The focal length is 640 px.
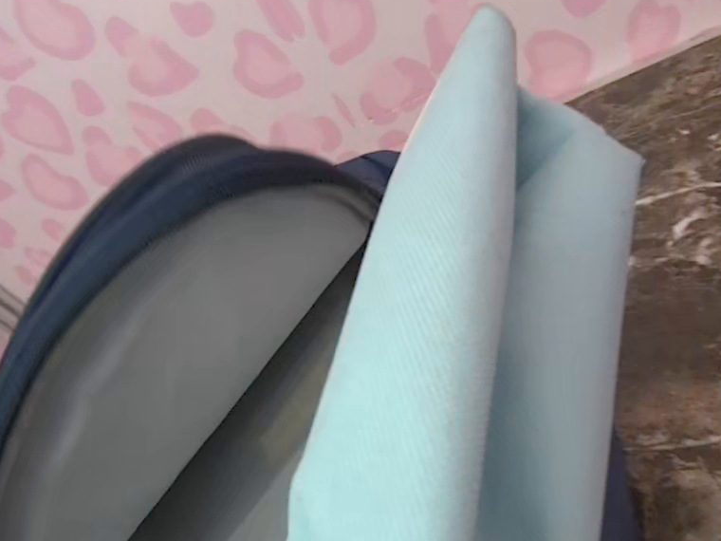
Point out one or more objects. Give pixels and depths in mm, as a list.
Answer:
- light-blue zip pouch (420, 431): 89 mm

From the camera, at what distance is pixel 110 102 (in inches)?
26.79

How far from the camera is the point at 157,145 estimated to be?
2.312ft

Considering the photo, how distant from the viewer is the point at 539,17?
533mm

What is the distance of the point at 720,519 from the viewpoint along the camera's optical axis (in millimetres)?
266

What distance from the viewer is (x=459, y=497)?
0.084 metres

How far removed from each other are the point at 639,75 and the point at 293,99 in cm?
30.8

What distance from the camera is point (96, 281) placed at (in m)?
0.215

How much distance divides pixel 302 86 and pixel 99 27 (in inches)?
7.26

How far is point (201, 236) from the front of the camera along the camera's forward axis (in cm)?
23.0

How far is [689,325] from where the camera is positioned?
337mm

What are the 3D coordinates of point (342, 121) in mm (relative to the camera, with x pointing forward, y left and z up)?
(636, 14, 128)

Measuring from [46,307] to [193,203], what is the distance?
0.056 metres

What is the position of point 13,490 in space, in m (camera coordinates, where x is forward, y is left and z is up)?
(0.218, 0.115, -0.070)

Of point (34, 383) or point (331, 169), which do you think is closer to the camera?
point (34, 383)

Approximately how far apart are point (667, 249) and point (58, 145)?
2.048ft
